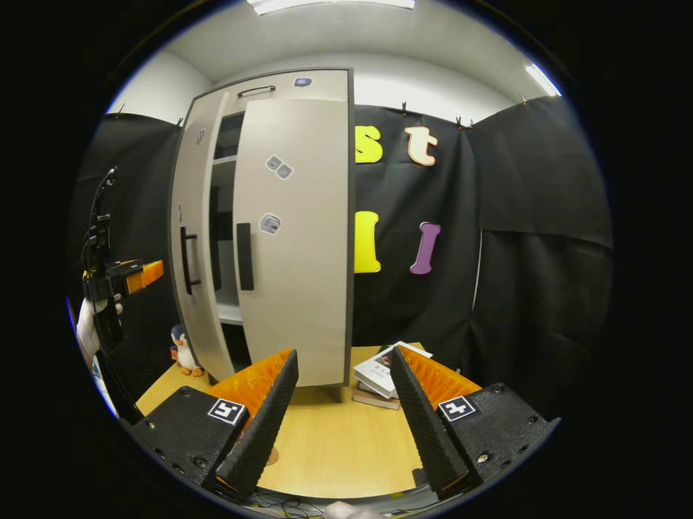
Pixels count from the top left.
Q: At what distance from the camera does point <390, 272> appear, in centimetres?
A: 104.6 centimetres
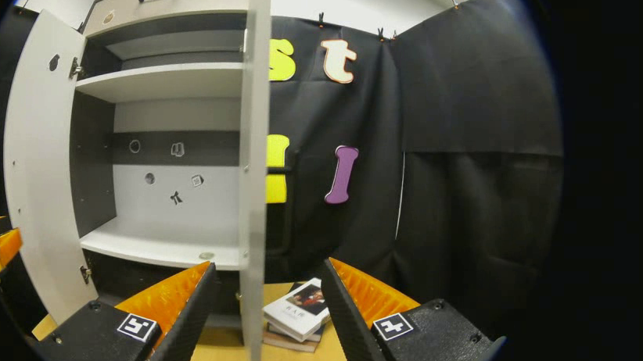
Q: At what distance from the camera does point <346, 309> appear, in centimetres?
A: 9.8 centimetres
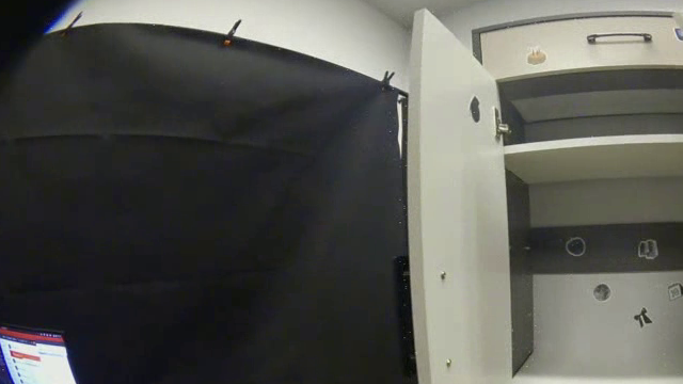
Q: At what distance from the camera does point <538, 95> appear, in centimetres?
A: 53.2 centimetres
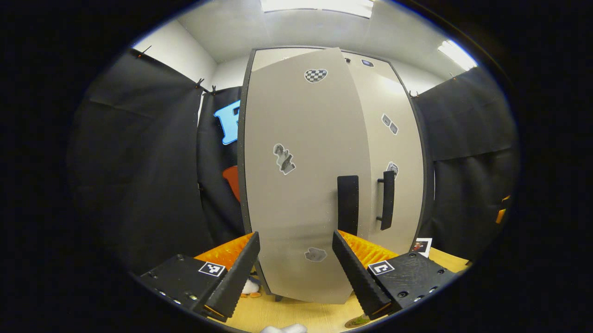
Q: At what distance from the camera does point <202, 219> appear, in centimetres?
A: 70.9 centimetres
